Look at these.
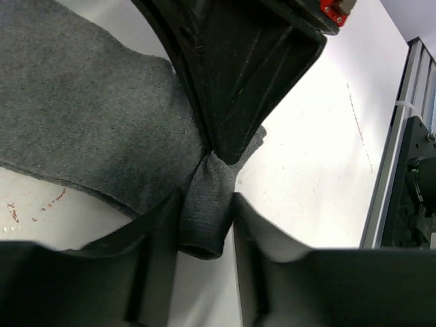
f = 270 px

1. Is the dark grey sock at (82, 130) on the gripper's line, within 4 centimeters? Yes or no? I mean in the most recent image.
No.
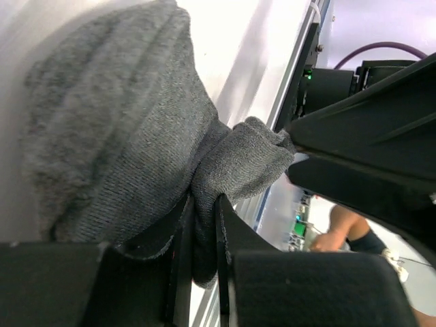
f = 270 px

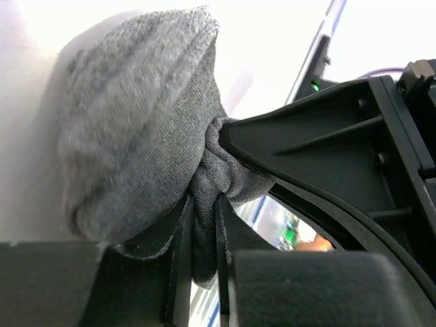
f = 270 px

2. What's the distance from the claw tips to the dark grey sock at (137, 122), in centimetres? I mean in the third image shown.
The distance separating the dark grey sock at (137, 122) from the fingertips is 6.4 centimeters.
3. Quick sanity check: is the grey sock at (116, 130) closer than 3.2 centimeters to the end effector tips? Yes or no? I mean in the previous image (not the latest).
No.
